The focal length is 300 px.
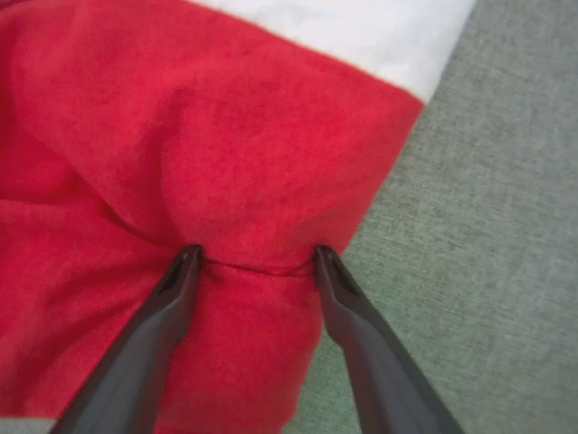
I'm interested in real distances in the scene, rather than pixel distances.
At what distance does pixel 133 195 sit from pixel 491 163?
124mm

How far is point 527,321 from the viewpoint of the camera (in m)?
0.112

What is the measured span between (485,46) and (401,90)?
0.037 metres

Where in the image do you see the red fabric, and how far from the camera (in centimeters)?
[115,150], 9.1 centimeters

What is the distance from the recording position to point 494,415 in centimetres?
11.4

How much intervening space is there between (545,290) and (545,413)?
0.158ft

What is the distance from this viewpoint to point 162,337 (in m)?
0.071

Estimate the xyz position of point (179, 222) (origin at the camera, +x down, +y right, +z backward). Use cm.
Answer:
(0.2, -3.9, -10.3)

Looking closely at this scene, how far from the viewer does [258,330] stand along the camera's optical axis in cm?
10.2

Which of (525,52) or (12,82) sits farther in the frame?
(525,52)

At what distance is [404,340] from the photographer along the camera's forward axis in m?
0.108

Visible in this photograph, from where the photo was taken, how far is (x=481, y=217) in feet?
0.355

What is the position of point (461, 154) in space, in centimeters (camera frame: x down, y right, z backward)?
(-2.1, 5.8, -10.7)

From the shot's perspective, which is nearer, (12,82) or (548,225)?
(12,82)

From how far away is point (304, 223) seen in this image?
0.101 m

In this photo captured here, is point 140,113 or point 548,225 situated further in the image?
point 548,225

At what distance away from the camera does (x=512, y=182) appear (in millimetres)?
109

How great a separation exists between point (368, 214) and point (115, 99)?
0.091m
